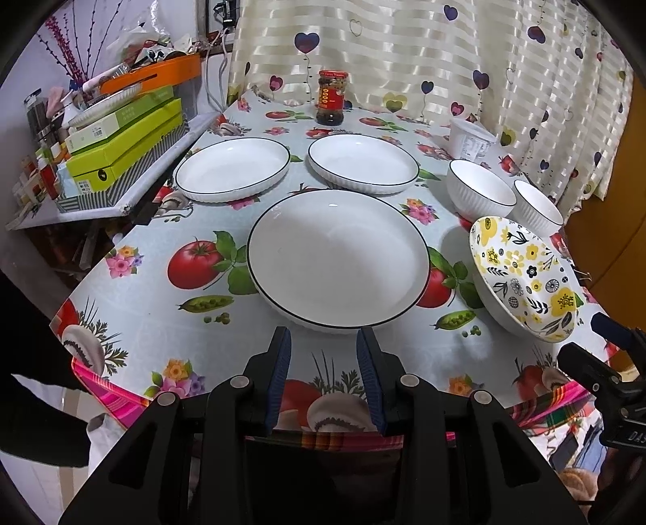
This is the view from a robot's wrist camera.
> what is distance between the point at x=423, y=250 and the point at x=300, y=421
Measure in cm. Tell me briefly.
approx 19.2 centimetres
> what is distance between the point at x=347, y=367 and the point at x=260, y=397
Measure in cm. Tell me briefly.
approx 13.1 centimetres
> what is distance between the point at x=124, y=152 and the point at x=442, y=162
Measure in cm. Tell me briefly.
approx 62.3 centimetres
> The point at x=260, y=397 is less than 10 centimetres from camera, true? (Y/N)
Y
> Which one is closer to the lens, the point at x=422, y=144 or the point at x=124, y=152, in this image? Answer in a sentence.
I'd say the point at x=124, y=152.
> farther from camera: the point at x=300, y=421 than the point at x=347, y=367? (Y/N)
N
